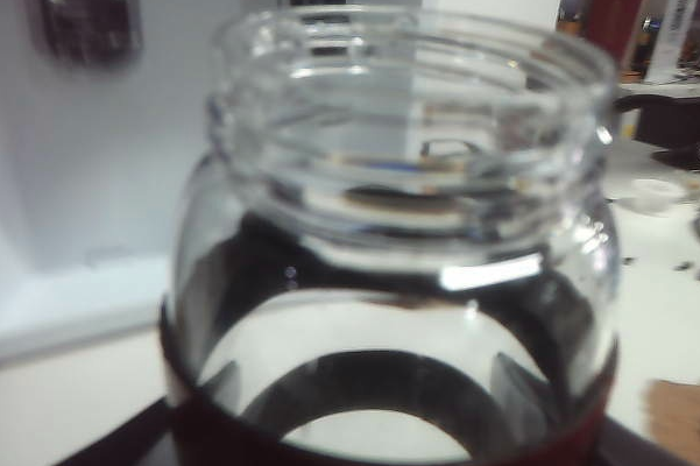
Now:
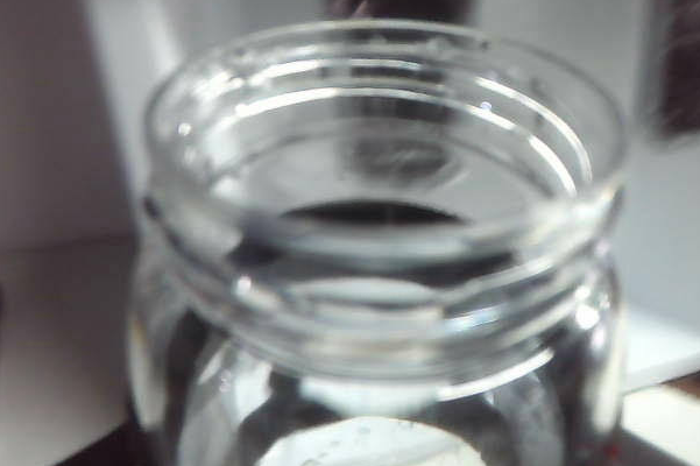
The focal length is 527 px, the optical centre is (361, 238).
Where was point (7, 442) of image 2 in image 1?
out of view
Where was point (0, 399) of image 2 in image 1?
out of view
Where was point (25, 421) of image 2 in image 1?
out of view
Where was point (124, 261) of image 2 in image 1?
out of view
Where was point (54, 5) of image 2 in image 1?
out of view
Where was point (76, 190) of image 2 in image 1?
out of view
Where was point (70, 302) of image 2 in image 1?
out of view
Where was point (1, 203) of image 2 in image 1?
out of view
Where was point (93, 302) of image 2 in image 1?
out of view
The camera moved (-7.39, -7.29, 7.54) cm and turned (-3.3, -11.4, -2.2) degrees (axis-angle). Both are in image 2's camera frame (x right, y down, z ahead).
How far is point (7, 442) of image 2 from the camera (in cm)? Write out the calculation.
In image 1: out of view, so can't triangulate
Depth by eye ≈ 26.4 cm
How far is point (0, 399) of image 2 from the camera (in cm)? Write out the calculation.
In image 1: out of view, so can't triangulate
Depth by eye ≈ 28.7 cm
